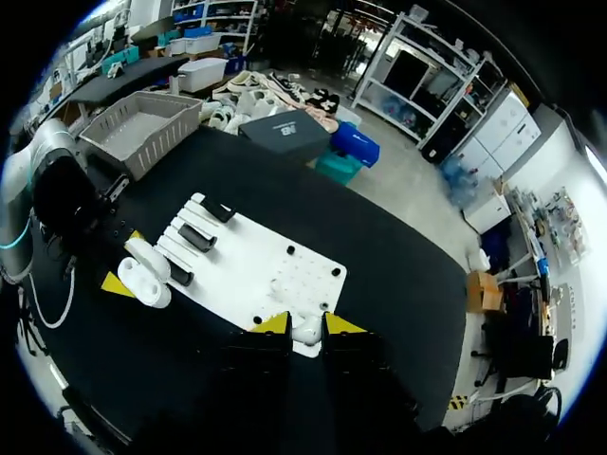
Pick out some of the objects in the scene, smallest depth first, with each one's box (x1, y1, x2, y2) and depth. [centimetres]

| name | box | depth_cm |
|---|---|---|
| white plastic board | [155, 193, 347, 330] | 28.7 |
| black plastic clip | [201, 196, 236, 224] | 28.9 |
| black shoe box | [239, 110, 331, 164] | 67.7 |
| white shoe | [209, 106, 234, 131] | 68.7 |
| white shoe | [198, 101, 222, 122] | 69.6 |
| white shoe | [224, 114, 251, 136] | 71.3 |
| white shoe | [227, 70, 260, 93] | 77.2 |
| blue box | [331, 122, 380, 168] | 114.8 |
| blue box | [315, 151, 363, 185] | 116.3 |

